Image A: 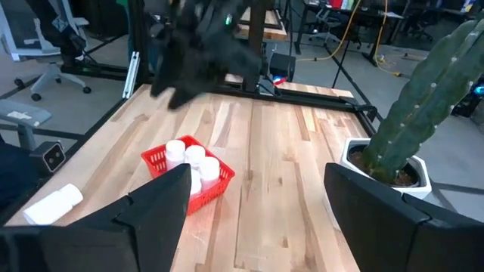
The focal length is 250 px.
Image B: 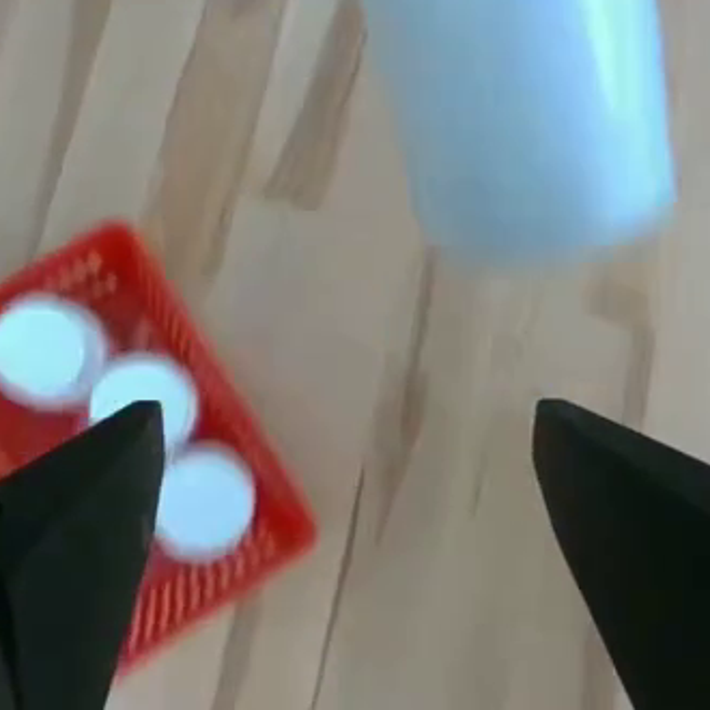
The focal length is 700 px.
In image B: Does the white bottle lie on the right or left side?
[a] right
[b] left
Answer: a
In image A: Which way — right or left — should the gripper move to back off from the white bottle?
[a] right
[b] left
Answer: a
